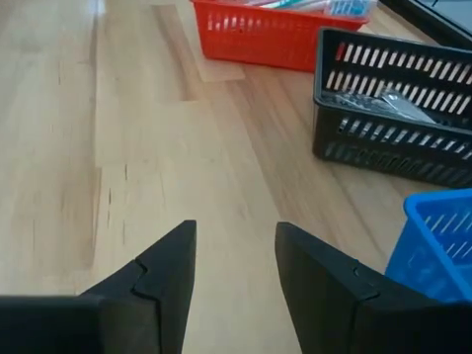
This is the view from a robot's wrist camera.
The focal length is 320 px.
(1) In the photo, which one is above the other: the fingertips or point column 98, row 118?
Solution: In the photo, point column 98, row 118 is above the fingertips.
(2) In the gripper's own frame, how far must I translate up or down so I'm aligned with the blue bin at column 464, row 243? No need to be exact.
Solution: Shift 0.03 metres down.
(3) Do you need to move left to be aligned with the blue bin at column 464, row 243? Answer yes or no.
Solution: no
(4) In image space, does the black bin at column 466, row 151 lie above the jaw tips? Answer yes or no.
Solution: Yes.
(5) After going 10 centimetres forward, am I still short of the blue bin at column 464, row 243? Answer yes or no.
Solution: no
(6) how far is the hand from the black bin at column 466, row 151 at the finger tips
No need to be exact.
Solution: It's 0.16 metres.
